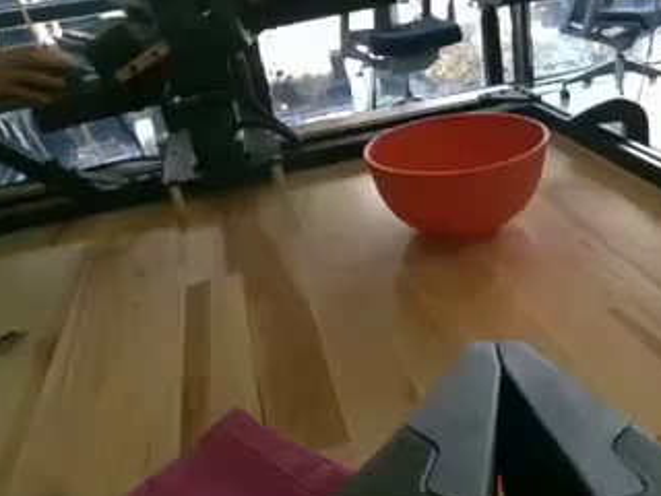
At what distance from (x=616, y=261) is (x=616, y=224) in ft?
0.20

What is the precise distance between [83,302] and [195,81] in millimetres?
263

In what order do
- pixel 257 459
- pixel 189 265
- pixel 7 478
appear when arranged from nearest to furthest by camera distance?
pixel 257 459 → pixel 7 478 → pixel 189 265

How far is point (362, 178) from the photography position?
0.71 metres

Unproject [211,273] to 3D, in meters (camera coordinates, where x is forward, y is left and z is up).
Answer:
(0.569, 0.094, -0.021)

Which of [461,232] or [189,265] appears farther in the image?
[189,265]

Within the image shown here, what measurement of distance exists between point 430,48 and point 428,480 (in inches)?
134.69

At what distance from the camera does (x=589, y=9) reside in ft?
12.36

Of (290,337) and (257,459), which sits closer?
(257,459)

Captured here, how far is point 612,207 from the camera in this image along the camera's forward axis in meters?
0.54

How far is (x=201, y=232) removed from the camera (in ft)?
2.15

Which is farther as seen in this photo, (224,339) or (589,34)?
(589,34)

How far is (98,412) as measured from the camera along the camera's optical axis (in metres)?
0.43

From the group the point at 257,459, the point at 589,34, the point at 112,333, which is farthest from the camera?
the point at 589,34

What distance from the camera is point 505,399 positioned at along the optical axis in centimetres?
8.3

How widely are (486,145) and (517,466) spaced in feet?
1.74

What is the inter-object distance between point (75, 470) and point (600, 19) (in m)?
4.07

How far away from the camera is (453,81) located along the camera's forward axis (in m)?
3.52

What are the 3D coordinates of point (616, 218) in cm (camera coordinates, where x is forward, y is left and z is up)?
(52.4, -23.6, 2.5)

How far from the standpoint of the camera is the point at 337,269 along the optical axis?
0.54 m

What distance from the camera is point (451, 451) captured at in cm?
6.7

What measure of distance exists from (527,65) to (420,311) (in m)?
3.83

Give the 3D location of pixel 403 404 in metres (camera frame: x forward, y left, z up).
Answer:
(0.375, -0.042, -0.088)
